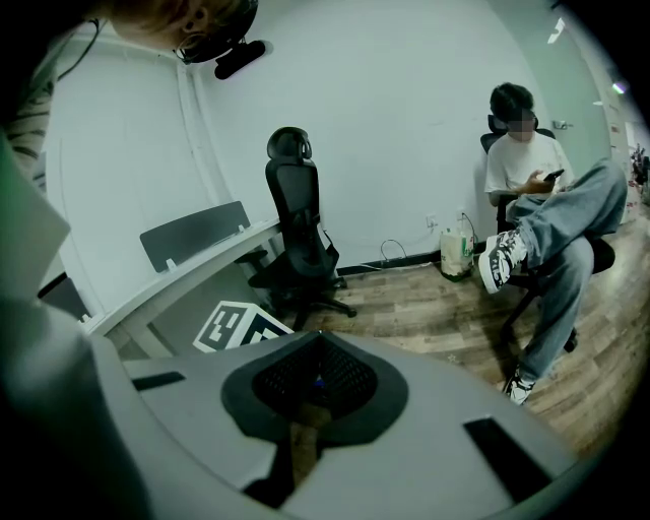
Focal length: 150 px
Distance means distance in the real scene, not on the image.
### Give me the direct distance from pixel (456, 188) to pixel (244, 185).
1714 mm.

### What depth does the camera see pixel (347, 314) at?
988 mm.

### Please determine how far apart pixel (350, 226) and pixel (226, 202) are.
1064 mm.

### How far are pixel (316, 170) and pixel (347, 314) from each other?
969 mm.

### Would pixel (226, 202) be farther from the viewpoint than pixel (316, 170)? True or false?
True.

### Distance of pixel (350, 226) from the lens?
1226 mm.

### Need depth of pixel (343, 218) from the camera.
1207 mm.

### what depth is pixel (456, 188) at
849 mm.

